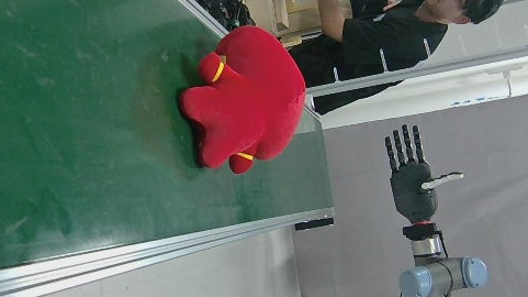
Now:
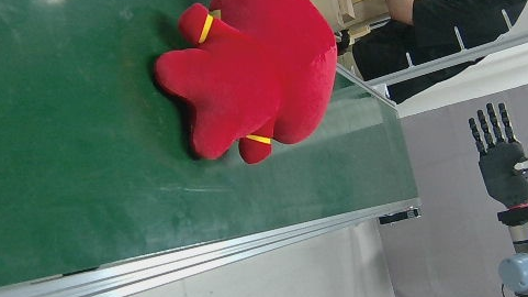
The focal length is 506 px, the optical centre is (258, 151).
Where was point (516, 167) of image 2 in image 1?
[423, 186]
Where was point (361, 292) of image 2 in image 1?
[271, 294]
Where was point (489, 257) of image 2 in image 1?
[390, 268]
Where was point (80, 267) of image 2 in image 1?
[16, 262]
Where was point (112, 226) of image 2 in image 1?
[50, 221]
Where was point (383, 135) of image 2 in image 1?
[307, 146]
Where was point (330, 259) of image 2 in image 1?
[245, 261]
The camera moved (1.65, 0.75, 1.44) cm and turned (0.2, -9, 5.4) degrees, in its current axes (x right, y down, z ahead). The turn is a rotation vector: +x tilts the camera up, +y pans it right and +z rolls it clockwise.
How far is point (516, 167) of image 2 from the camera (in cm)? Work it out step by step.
Same point in image 1: (423, 186)
Lens distortion: small
Corrected for the turn = (423, 186) rotated by (-0.2, 9, -5.4) degrees = (519, 170)
Shift in x = 519 − 516 = 3 px, too small to triangulate
Estimated depth ≈ 125.4 cm
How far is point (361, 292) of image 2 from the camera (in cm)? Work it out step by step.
Same point in image 1: (271, 294)
Lens distortion: small
Corrected for the turn = (271, 294) rotated by (-0.2, 9, -5.4) degrees = (365, 293)
Shift in x = 365 − 361 = 4 px, too small to triangulate
Estimated depth ≈ 141.1 cm
